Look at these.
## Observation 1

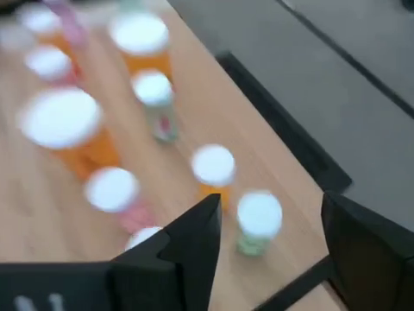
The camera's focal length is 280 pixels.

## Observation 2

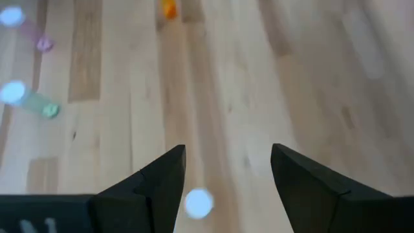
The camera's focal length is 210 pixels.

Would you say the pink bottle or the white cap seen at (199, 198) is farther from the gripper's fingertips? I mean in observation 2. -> pink bottle
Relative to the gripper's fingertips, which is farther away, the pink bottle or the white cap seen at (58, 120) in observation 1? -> white cap
